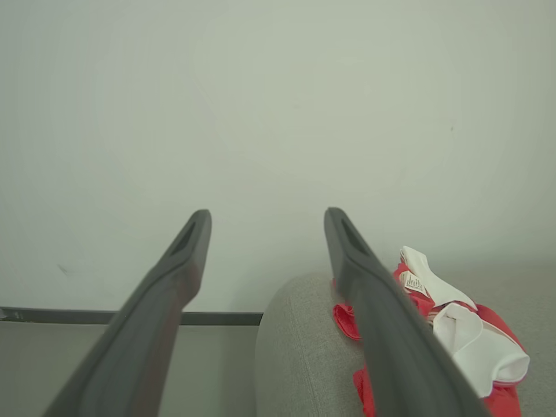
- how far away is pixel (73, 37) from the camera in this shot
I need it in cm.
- 49.9 centimetres
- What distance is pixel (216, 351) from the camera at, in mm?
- 750 millimetres
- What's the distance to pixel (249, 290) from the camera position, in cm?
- 79.1 centimetres
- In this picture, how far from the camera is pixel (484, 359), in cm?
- 26.1 centimetres
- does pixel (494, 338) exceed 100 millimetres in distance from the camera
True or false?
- true
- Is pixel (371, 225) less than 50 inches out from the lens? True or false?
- true
